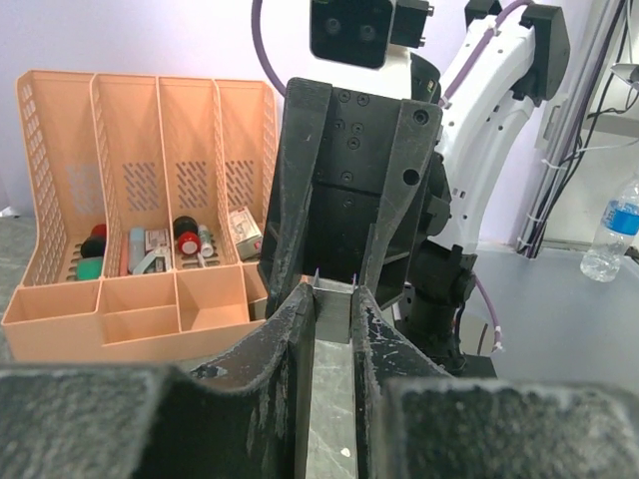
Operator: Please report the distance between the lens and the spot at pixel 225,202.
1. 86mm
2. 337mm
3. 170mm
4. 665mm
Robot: 4
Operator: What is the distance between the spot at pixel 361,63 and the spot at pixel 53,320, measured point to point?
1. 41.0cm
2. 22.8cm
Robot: 1
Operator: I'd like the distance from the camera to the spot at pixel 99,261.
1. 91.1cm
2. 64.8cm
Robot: 2
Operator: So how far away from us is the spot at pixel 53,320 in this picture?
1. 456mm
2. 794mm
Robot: 1
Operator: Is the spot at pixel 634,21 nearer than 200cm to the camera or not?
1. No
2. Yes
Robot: 2
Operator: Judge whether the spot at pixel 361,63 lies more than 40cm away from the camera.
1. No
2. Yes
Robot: 1
